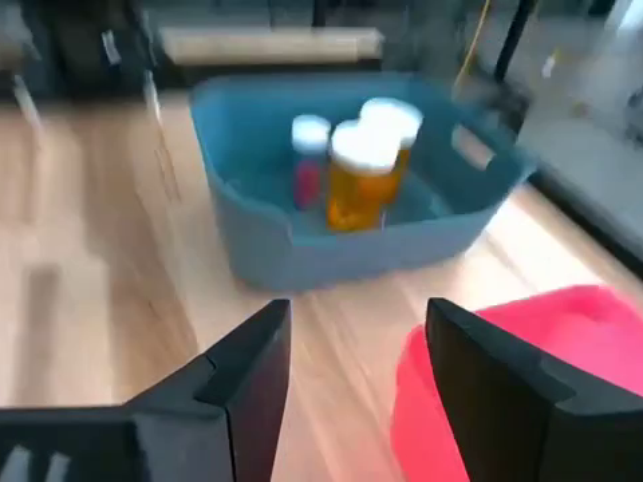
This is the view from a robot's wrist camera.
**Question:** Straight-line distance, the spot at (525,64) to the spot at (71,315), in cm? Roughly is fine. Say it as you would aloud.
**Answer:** Three hundred ninety-two centimetres.

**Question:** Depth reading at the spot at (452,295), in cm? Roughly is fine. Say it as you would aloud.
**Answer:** Thirty centimetres.

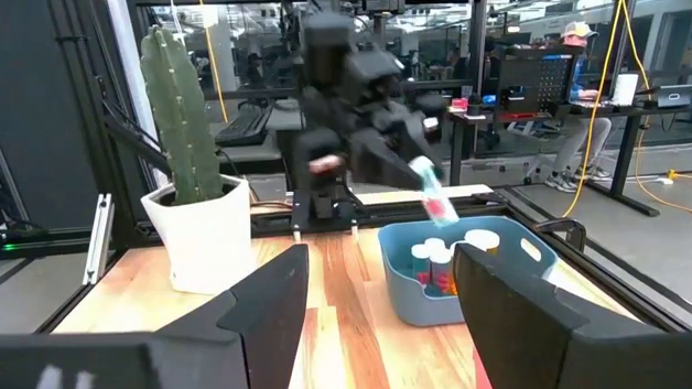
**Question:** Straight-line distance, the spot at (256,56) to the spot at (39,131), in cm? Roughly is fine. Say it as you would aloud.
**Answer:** One hundred ninety-five centimetres.

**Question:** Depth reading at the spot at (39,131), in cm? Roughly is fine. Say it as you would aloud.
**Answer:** Two hundred nine centimetres.

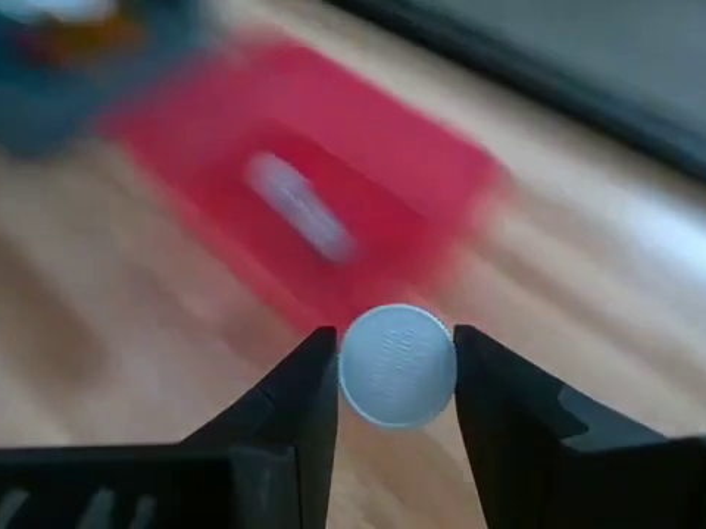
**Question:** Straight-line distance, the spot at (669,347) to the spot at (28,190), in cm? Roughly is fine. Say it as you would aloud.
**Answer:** Forty-one centimetres.

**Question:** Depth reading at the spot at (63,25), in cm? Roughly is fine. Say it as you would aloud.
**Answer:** Thirty-three centimetres.

